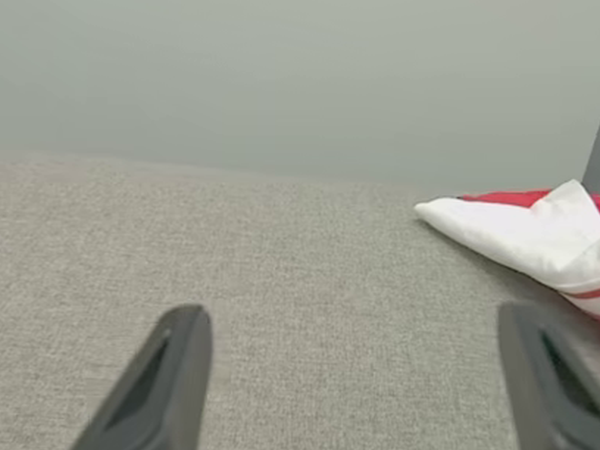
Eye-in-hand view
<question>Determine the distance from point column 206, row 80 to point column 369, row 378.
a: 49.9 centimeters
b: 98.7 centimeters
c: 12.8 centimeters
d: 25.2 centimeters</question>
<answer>a</answer>
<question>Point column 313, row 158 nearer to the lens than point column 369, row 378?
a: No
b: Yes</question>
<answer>a</answer>
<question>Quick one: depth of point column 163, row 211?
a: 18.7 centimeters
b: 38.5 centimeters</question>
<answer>b</answer>
